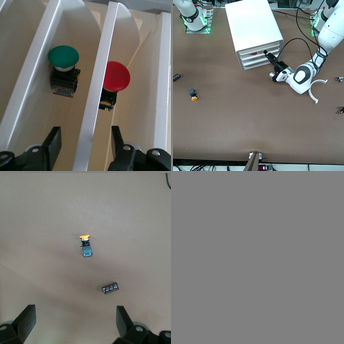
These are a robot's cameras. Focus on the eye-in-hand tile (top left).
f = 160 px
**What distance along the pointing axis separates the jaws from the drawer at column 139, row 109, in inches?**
~1.6 in

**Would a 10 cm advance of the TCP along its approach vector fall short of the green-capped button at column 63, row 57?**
No

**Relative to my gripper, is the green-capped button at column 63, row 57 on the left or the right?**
Left

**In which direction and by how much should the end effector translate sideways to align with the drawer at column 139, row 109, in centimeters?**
6.5 cm right

